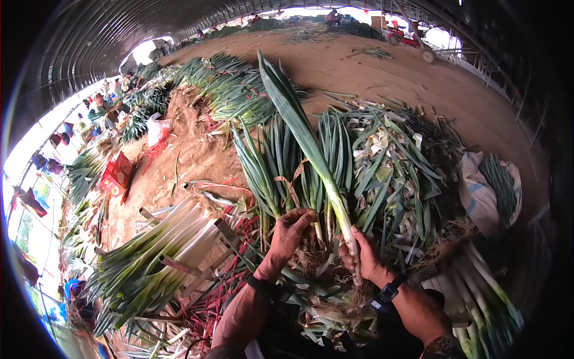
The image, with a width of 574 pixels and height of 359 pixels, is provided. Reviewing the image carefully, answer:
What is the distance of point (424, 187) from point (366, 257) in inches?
26.49

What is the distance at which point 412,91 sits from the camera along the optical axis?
175.4cm

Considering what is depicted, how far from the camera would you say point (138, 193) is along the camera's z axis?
4.122 feet

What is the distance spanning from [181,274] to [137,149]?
76.64 inches

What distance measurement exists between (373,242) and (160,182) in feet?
5.238

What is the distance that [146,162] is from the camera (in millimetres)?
1527

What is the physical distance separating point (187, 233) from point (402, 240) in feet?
3.274

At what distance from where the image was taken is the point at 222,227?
0.659 m

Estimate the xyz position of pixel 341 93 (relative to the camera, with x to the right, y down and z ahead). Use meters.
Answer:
(0.602, -0.893, 1.717)

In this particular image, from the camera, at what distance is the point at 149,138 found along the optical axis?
5.269ft

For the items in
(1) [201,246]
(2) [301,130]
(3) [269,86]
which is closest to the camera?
(2) [301,130]

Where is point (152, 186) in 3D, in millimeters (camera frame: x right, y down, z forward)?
(-1138, 66, 1293)

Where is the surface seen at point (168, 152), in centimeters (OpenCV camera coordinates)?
(-113.5, -25.7, 153.1)

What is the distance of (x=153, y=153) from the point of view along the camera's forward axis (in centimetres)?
154.6

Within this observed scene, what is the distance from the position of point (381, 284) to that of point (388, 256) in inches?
20.89

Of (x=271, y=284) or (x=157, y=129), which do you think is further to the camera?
(x=157, y=129)

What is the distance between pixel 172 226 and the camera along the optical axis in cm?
66.9

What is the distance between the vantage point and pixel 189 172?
1317 mm

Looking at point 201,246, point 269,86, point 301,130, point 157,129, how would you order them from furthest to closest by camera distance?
point 157,129
point 201,246
point 269,86
point 301,130

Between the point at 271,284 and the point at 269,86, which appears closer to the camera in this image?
the point at 271,284

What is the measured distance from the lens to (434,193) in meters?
0.680

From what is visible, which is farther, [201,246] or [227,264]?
[227,264]

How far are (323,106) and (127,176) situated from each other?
2.092m
